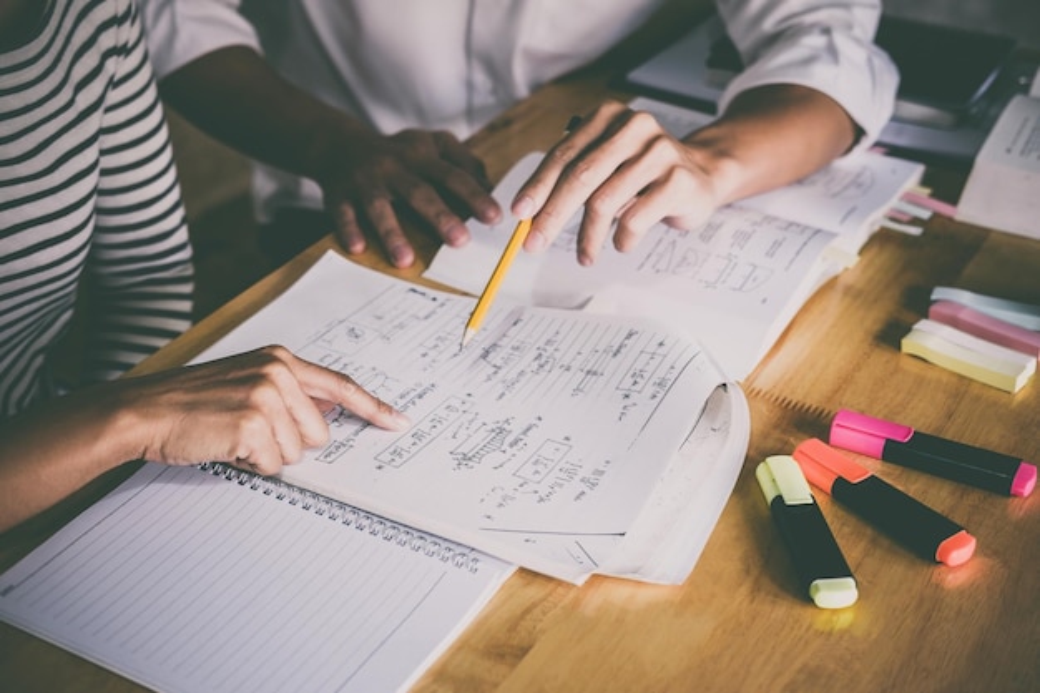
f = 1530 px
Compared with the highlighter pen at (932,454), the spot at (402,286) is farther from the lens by 6 in.
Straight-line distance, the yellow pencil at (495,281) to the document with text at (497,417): 3 in.
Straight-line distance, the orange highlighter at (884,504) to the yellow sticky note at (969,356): 6 in.
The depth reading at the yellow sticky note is 33 in.
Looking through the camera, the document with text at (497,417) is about 31 in away.
